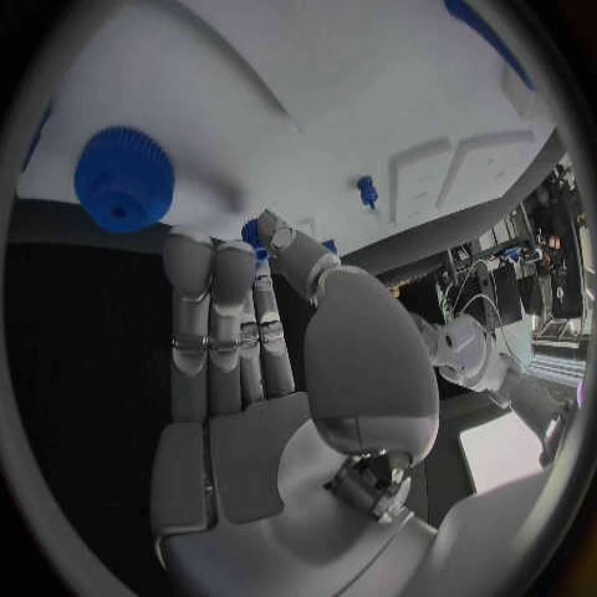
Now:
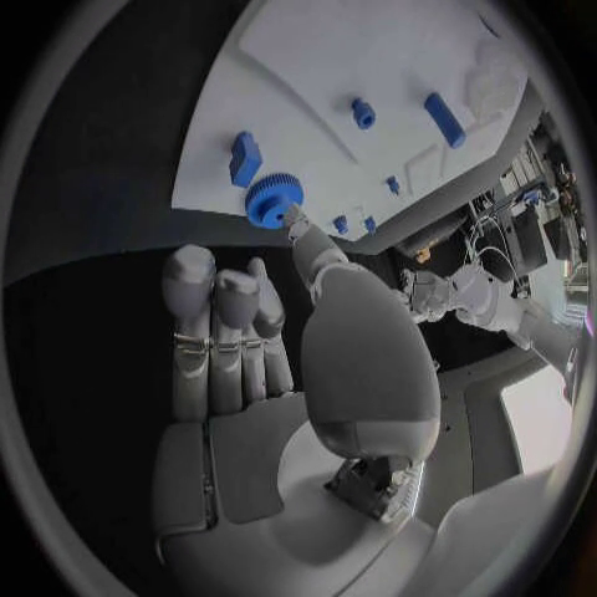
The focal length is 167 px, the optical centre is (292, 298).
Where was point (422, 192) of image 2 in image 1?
[408, 220]
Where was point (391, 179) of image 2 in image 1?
[364, 182]
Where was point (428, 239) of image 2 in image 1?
[400, 277]
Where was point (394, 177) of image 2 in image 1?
[371, 179]
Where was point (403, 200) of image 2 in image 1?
[380, 226]
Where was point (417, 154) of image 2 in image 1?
[414, 146]
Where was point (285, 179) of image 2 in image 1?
[121, 142]
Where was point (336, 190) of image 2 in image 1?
[256, 179]
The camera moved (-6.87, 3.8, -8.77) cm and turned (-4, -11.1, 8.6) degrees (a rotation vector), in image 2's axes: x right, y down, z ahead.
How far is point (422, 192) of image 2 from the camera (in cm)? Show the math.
Match in image 1: (408, 220)
Lens distortion: too large to triangulate
Depth by eye ≈ 24.2 cm
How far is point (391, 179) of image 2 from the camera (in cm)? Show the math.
Match in image 1: (364, 182)
Lens distortion: too large to triangulate
Depth by eye ≈ 18.6 cm
